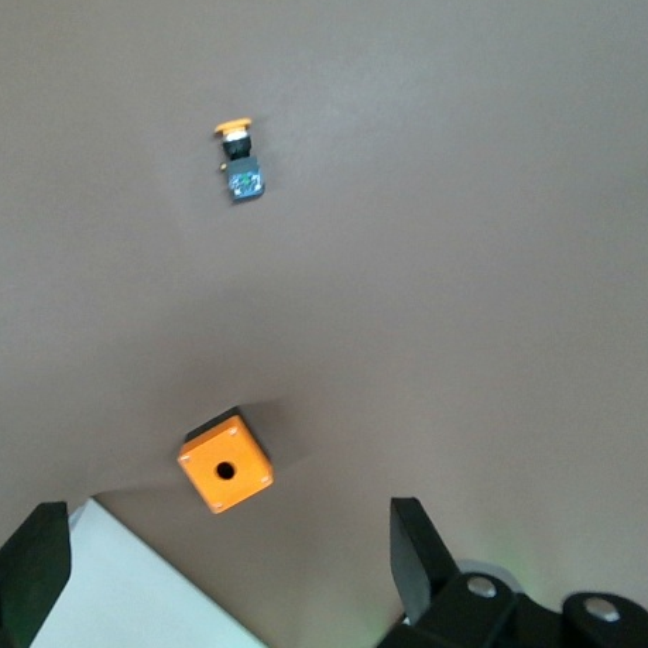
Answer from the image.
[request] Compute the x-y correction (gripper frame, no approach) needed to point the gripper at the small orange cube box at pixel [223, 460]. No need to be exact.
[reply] 3 cm left, 15 cm down
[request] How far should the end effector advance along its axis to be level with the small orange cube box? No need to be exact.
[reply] Approx. 40 cm
